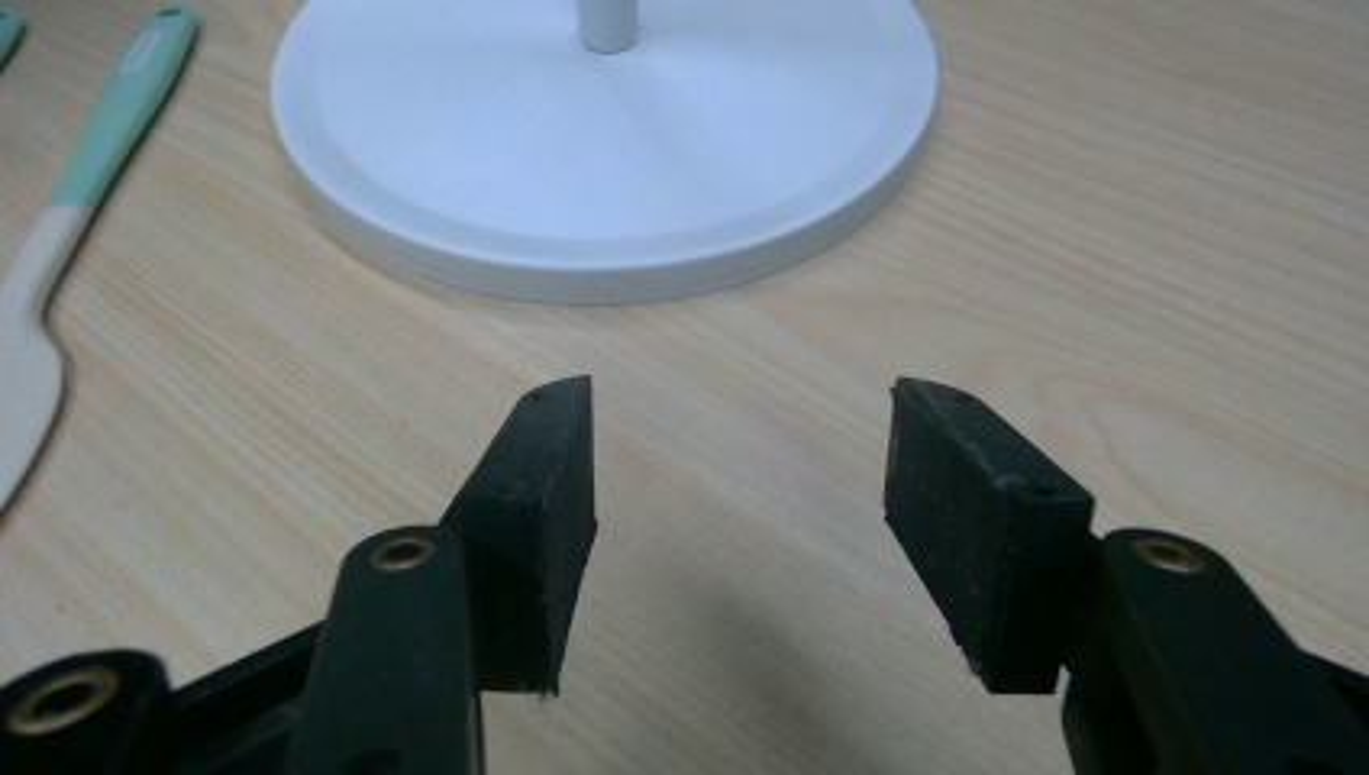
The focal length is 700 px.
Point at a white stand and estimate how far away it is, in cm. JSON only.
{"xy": [592, 153], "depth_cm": 19.6}
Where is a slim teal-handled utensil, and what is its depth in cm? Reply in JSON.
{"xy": [150, 66], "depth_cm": 22.0}
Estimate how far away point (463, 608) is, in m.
0.059
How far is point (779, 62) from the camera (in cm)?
22.2
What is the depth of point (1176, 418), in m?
0.162
